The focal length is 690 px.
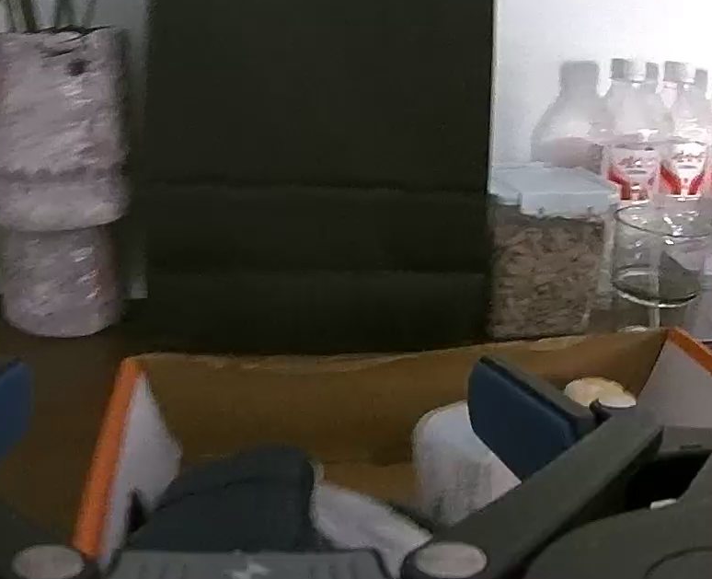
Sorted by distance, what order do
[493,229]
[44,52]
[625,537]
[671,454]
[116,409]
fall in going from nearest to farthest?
[625,537]
[671,454]
[116,409]
[44,52]
[493,229]

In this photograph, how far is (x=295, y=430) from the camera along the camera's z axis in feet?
1.256

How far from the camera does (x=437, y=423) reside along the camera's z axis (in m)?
0.326

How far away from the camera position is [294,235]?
0.503 metres

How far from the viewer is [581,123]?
0.595m

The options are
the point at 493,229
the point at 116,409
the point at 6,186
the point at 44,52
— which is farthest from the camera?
the point at 493,229

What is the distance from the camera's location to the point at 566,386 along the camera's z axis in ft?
1.283

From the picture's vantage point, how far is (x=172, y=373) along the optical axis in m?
0.358

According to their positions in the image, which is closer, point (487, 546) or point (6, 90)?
point (487, 546)

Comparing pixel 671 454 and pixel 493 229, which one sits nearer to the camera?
pixel 671 454

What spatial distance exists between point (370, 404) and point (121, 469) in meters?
0.153

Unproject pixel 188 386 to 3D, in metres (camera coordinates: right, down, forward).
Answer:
(-0.089, 0.053, 0.362)

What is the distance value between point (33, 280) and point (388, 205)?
0.282 m

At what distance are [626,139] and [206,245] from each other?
38.0cm

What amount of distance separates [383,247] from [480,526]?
17.42 inches

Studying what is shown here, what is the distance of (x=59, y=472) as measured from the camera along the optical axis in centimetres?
36.2

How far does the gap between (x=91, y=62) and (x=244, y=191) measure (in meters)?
0.147

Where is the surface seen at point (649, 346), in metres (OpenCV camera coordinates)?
(0.188, 0.041, 0.409)

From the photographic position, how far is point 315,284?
1.691 feet

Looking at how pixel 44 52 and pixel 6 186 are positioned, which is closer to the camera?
pixel 44 52

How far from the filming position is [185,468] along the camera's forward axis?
0.372 meters

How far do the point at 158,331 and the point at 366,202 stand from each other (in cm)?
18.9

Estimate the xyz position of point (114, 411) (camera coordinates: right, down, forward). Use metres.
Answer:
(-0.109, 0.058, 0.299)
